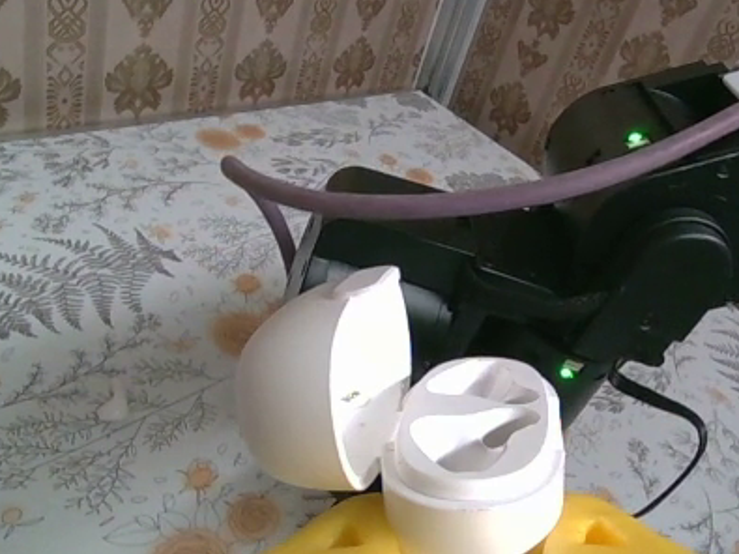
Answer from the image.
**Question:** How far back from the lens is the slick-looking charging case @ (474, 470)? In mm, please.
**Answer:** That's 80mm.

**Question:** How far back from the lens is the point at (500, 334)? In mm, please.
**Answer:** That's 261mm.

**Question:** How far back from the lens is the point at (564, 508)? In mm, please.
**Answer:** That's 81mm.

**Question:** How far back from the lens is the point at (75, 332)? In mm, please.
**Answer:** That's 477mm.

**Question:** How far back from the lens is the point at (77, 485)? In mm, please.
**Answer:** That's 394mm.

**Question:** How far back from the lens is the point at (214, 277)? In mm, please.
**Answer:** That's 553mm.

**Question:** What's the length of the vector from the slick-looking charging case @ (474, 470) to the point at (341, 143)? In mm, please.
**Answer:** Best guess: 719mm.

